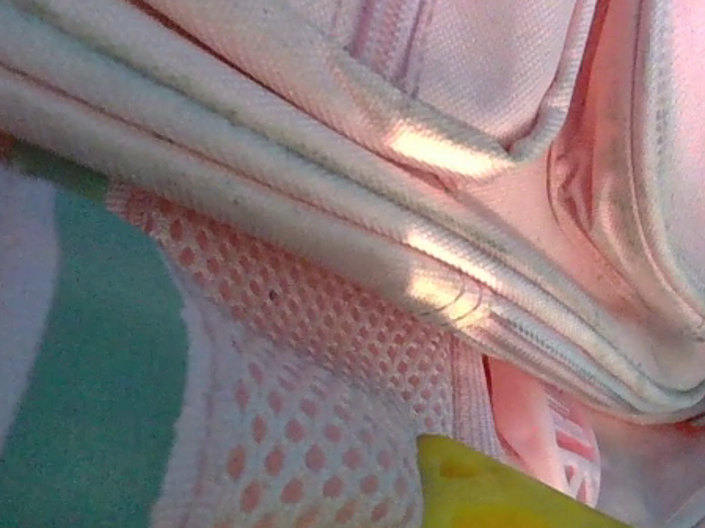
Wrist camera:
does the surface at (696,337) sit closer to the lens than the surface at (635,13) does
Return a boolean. false
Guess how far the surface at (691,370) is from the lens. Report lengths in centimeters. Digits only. 15.2
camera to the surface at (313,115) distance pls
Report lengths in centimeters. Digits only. 7.8
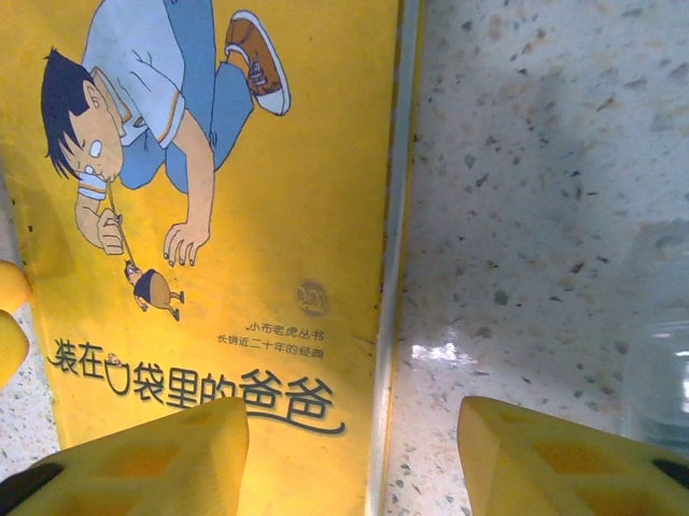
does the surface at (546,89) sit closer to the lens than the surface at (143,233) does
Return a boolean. true
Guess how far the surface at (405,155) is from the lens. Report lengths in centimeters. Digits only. 9.8
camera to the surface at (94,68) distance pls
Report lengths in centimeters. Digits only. 11.5
